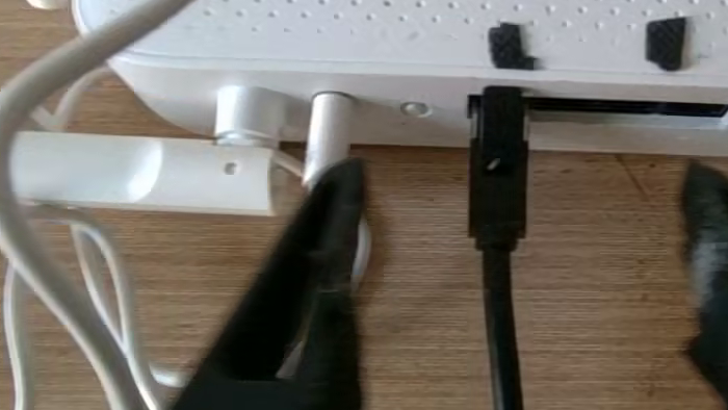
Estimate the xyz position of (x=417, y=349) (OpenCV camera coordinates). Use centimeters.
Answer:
(1.2, 3.1, 14.7)

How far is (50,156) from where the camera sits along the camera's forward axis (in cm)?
14.6

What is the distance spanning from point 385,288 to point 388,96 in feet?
0.14

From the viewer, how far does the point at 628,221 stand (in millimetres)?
149

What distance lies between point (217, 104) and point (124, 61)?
2.0 centimetres

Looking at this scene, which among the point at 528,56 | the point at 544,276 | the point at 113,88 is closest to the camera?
the point at 528,56

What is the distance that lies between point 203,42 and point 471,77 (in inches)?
2.06

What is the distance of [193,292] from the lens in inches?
6.27

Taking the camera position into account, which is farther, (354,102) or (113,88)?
(113,88)

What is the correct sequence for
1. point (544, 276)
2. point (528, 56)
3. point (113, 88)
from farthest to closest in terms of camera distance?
point (113, 88)
point (544, 276)
point (528, 56)

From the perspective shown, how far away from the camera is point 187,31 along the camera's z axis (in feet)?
0.45

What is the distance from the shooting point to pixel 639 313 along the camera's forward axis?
5.59 inches

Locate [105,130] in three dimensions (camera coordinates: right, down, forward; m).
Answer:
(-0.062, -0.018, 0.174)

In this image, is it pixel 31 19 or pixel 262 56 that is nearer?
pixel 262 56

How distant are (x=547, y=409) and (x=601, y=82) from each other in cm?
6.9

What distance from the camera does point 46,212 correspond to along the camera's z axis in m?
0.15

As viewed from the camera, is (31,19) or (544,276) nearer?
(544,276)

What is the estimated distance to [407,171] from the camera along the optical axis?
0.532 feet

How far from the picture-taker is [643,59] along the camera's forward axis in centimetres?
12.2

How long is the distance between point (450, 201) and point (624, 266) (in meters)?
0.04

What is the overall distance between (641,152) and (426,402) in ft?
0.25

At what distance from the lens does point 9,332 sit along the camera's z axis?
158mm

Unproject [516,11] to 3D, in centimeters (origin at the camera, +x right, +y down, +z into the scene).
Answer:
(3.0, -3.7, 12.8)
